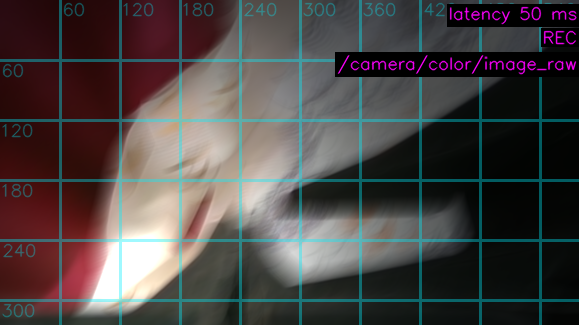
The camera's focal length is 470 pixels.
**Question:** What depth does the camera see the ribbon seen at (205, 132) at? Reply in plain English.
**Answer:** About 14 cm.

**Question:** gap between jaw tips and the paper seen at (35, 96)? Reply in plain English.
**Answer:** 10 cm away.

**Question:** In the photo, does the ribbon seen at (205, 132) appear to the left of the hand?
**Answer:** yes

